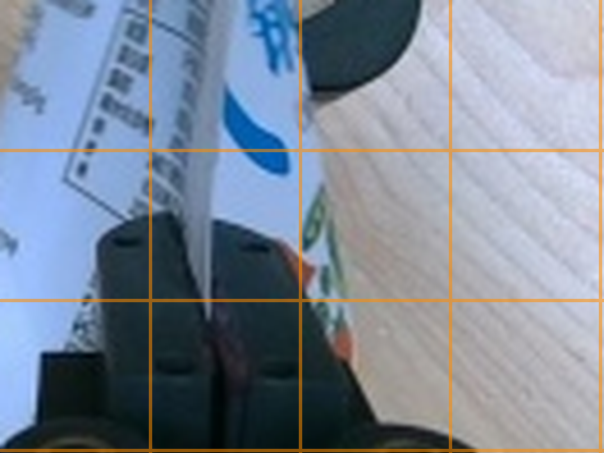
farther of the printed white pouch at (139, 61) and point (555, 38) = point (555, 38)
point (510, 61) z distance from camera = 28.3 centimeters
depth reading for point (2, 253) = 11.9 centimeters
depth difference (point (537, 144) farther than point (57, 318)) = 16.6 centimeters
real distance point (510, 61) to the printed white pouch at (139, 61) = 18.6 centimeters
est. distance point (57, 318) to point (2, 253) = 1.1 centimeters
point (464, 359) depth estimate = 28.0 centimeters
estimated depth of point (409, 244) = 27.8 centimeters
